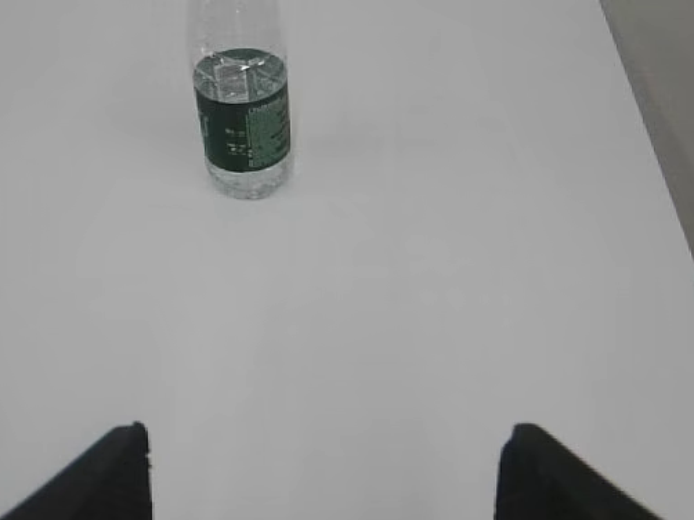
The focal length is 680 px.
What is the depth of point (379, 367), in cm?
39.2
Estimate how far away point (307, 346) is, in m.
0.400
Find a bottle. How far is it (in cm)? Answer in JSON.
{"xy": [237, 47], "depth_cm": 39.2}
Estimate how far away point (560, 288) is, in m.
0.431
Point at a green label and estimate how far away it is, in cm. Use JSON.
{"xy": [246, 137], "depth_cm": 43.1}
